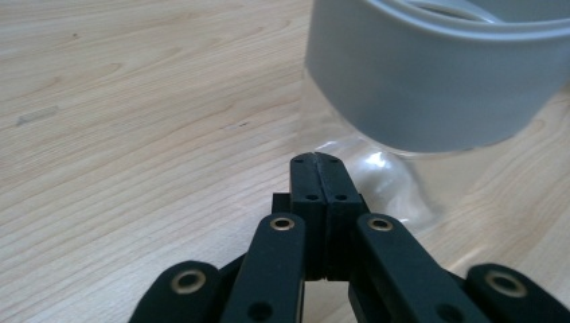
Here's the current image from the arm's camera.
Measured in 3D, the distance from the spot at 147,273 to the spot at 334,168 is 11.5 cm.
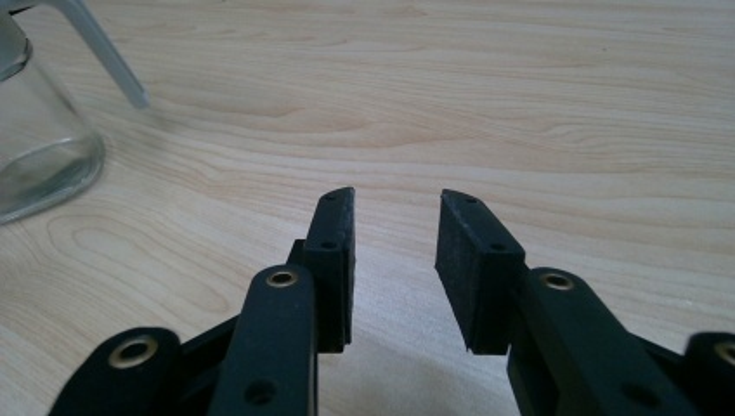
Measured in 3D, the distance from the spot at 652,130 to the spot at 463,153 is 10.0 cm.
